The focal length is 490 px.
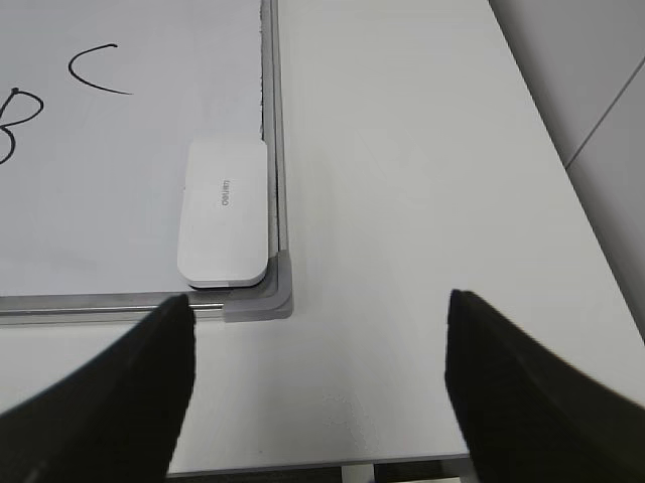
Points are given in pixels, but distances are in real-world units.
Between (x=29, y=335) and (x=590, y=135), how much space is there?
1.522 feet

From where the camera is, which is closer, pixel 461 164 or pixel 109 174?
pixel 109 174

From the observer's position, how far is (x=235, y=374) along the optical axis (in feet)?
1.029

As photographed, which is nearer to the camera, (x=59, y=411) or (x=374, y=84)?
(x=59, y=411)

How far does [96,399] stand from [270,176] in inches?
13.20

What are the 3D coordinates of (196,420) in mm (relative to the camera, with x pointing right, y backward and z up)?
(-77, -296, -117)

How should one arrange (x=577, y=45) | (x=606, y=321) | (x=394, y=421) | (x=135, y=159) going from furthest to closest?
(x=577, y=45)
(x=135, y=159)
(x=606, y=321)
(x=394, y=421)

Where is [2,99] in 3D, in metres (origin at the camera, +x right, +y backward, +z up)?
(-0.279, -0.431, 0.107)

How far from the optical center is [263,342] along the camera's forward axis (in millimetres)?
327

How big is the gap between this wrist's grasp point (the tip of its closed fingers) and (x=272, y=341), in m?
0.217

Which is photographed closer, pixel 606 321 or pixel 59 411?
pixel 59 411

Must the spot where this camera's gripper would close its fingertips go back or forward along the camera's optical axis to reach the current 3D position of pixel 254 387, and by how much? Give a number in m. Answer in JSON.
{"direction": "forward", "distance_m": 0.189}

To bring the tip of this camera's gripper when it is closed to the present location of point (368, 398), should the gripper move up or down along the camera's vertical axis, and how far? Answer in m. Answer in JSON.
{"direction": "down", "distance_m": 0.085}

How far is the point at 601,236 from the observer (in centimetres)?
42.2

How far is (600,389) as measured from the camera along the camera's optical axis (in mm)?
79

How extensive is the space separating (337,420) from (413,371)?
6.0 cm

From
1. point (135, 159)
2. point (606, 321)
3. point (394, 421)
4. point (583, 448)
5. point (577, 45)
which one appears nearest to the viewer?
point (583, 448)

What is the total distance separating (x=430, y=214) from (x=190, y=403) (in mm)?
228

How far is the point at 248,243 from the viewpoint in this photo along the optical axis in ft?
1.092

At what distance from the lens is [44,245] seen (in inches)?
13.84

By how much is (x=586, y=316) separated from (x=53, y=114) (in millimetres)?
454

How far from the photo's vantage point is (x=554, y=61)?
1.626ft

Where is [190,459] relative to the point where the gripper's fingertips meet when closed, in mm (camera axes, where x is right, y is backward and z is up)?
(-75, -162, -109)

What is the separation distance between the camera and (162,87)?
18.00 inches

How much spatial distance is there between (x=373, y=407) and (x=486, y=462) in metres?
0.221

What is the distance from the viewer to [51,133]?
0.412 m

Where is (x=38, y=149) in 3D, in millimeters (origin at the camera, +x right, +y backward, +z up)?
(-230, -401, 59)
